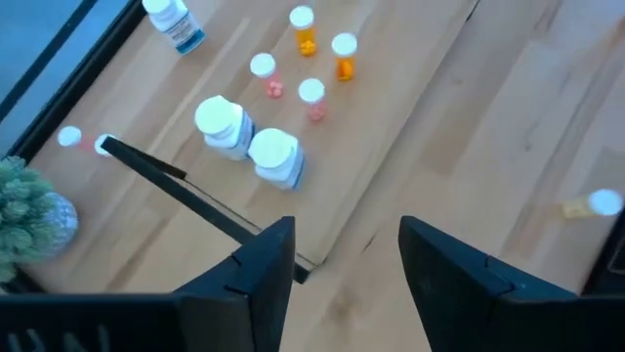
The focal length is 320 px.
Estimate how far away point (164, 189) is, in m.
0.246
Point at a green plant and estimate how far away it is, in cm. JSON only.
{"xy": [26, 231], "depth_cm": 34.9}
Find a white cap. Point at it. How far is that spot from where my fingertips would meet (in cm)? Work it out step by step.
Where the fingertips would meet: pixel (344, 234), depth ≈ 11.0 cm
White cap: pixel (344, 42), depth ≈ 33.9 cm
Ahead = object depth - fingertip depth = 33.9 - 11.0 = 22.9 cm
Right of the fingertips ≈ 2.1 cm
Down from the fingertips ≈ -16.6 cm
Distance = √(ahead² + right² + down²) = √(22.9² + 2.1² + (-16.6)²) = 28.4 cm
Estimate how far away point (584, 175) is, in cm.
38.7
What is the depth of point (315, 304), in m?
0.388
